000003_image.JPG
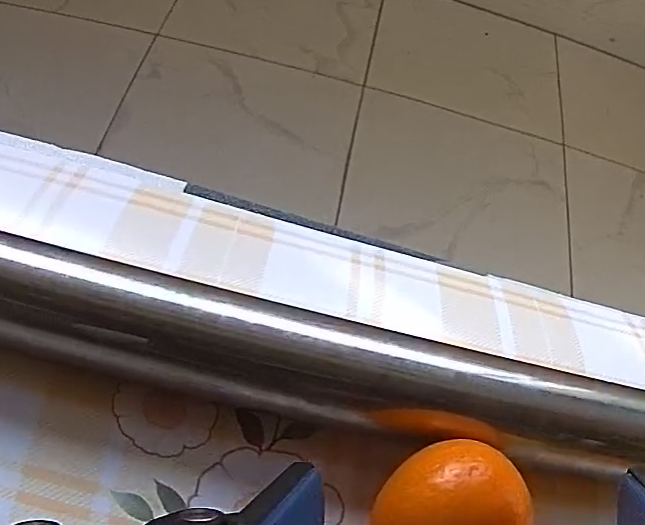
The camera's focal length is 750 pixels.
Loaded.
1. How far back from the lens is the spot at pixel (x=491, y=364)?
0.183 m.
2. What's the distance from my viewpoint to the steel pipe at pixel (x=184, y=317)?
0.175 m.
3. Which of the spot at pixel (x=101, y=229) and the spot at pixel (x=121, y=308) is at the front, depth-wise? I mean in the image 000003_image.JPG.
The spot at pixel (x=121, y=308).
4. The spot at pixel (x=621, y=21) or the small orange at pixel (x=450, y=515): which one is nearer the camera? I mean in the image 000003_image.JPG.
The small orange at pixel (x=450, y=515).
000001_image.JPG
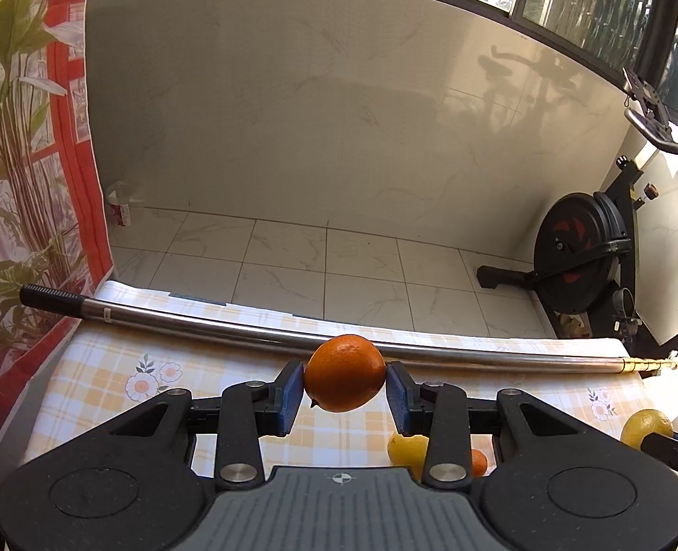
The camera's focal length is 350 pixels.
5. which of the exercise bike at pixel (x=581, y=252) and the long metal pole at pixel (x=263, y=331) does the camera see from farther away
The exercise bike.
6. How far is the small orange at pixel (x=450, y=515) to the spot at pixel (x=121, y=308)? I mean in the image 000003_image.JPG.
0.089 m.
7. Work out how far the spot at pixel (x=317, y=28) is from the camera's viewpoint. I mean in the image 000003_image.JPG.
1.057 m.
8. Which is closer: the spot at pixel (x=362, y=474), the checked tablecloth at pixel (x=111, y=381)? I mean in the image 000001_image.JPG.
The spot at pixel (x=362, y=474).
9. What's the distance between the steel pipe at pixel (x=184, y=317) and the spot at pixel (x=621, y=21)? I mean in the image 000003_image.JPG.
1.164 m.
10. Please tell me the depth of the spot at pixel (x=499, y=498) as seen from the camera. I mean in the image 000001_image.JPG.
0.049 m.
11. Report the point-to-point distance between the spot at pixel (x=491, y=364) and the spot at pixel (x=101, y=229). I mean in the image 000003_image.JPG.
0.119 m.
